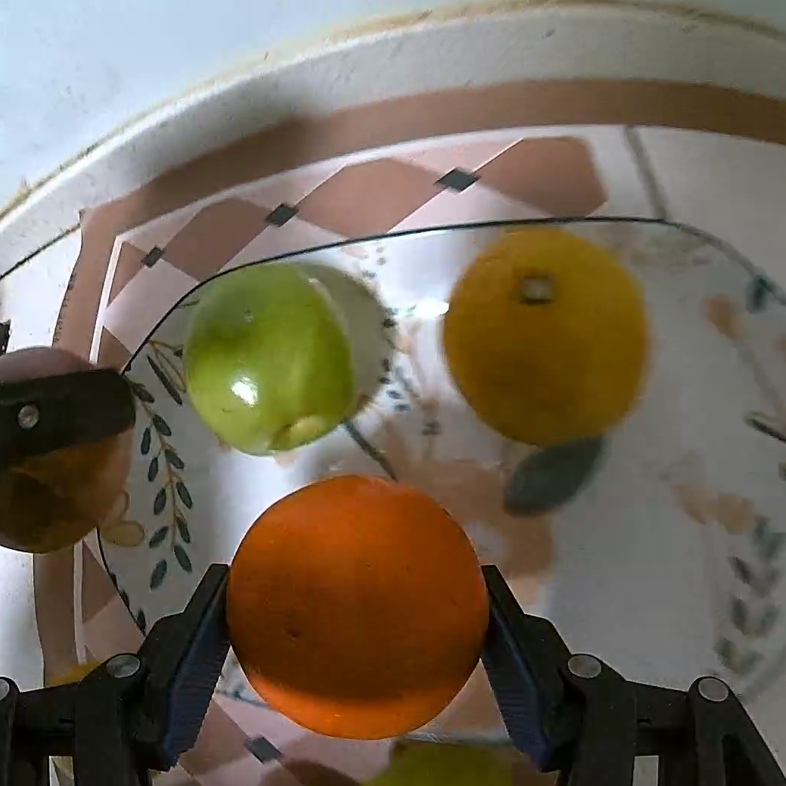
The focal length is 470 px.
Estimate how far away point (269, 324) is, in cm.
12.2
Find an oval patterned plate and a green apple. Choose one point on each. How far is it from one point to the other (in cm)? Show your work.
Oval patterned plate: at (697, 555), depth ≈ 11.4 cm
Green apple: at (268, 368), depth ≈ 12.2 cm
Gap in the image plane ≈ 14.1 cm
Depth gap = 12.2 − 11.4 = 0.8 cm
Straight-line distance = √(gap in the image plane² + depth gap²) = √(14.1² + 0.8²) = 14.1 cm
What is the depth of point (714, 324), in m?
0.113
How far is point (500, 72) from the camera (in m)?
0.158
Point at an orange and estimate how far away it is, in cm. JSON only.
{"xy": [356, 586], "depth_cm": 8.2}
